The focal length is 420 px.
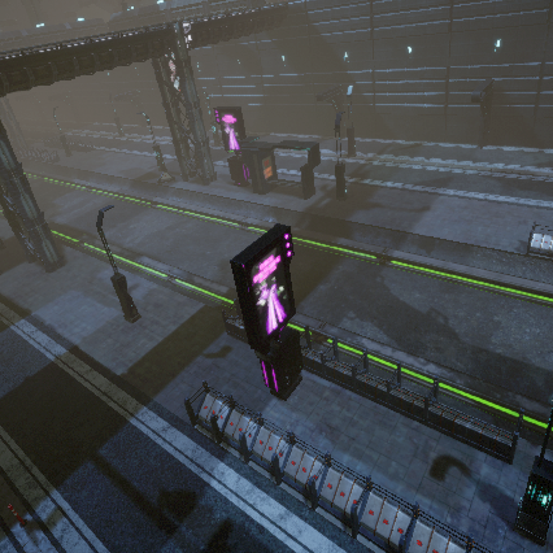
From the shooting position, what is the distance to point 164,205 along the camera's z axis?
32.8 meters

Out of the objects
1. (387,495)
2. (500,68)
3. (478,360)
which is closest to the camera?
(387,495)

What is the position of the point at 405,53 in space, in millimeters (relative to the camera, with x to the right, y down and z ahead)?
(10192, -17637, 31260)

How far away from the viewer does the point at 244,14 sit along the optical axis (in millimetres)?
30366

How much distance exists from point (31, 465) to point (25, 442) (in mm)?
1159

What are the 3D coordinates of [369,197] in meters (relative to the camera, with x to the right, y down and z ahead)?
(6.09, -5.29, 27.15)

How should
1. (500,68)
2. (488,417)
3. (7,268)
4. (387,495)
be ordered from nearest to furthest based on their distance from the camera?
(387,495), (488,417), (7,268), (500,68)

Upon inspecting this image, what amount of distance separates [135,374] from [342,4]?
31.8 meters

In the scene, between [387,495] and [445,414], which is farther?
[445,414]

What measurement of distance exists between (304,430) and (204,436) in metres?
3.32

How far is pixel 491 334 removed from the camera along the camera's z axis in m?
17.8

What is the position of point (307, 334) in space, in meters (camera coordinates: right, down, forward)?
(1.14, 2.10, 16.29)

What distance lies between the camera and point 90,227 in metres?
32.0

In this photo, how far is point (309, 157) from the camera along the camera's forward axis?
85.7 ft

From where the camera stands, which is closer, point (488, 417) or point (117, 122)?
point (488, 417)

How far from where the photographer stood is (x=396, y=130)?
116 ft

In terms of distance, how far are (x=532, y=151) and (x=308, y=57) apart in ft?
65.7

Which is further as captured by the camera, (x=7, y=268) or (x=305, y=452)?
(x=7, y=268)

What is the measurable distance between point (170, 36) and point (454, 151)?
22.7 m

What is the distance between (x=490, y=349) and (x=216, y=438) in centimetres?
1110

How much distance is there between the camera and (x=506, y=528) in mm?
11288

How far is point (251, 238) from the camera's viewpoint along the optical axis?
89.1ft

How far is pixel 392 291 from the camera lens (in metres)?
20.9
